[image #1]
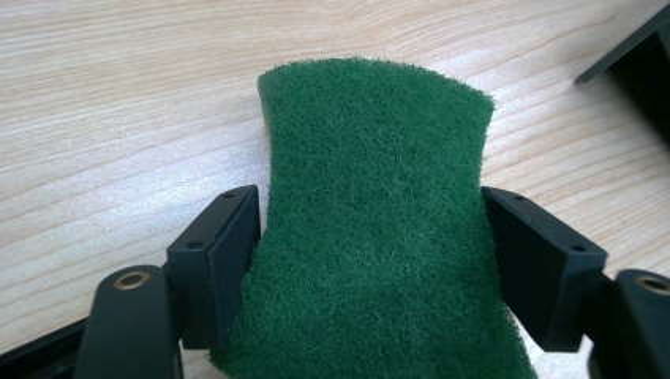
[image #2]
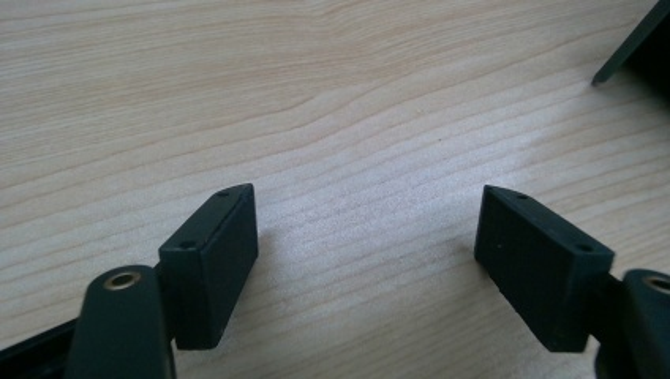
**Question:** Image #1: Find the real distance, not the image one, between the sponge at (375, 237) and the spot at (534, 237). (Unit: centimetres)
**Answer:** 3.4 centimetres

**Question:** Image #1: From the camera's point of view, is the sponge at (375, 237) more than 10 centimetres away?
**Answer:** no

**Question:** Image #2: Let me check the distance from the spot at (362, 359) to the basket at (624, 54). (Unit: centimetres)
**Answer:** 14.1 centimetres

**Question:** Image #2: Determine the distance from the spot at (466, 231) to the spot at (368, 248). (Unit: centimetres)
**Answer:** 3.3 centimetres

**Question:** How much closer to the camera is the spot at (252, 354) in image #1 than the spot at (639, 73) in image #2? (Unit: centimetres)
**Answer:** 7.6 centimetres

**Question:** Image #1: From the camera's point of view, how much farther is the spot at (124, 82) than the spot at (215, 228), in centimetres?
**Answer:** 5.8 centimetres

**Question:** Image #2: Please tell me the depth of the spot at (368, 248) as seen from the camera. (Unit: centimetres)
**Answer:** 10.7 centimetres

